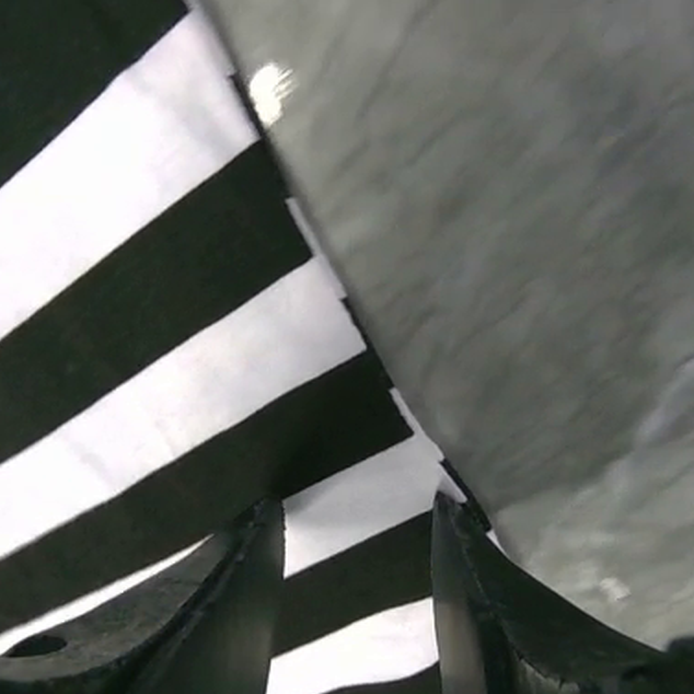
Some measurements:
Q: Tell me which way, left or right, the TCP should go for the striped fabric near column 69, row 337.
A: For the striped fabric near column 69, row 337, it's left.
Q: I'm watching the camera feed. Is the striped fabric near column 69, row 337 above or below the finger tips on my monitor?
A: In the photo, the striped fabric near column 69, row 337 is above the finger tips.
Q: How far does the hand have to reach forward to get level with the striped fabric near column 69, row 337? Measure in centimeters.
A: Looks like 1.9 cm.
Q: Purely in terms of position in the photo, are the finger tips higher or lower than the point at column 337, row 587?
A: In the photo, the finger tips appear higher than the point at column 337, row 587.
